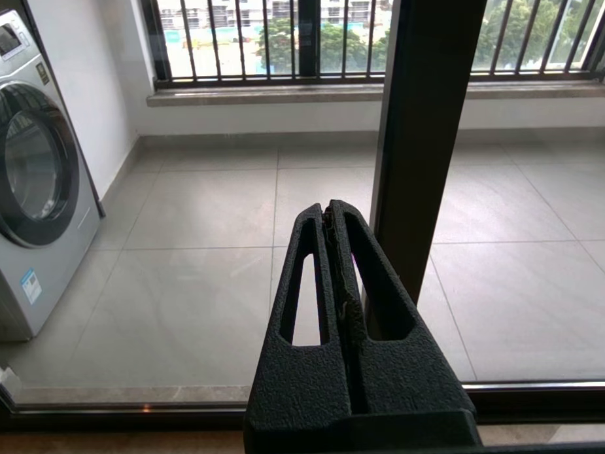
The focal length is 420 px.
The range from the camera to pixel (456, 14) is 457 millimetres.
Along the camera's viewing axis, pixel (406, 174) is 599 millimetres out.
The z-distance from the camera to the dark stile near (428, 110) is 534 millimetres.
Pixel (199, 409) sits 1074 millimetres from the camera.
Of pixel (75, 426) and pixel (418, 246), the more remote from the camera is pixel (75, 426).
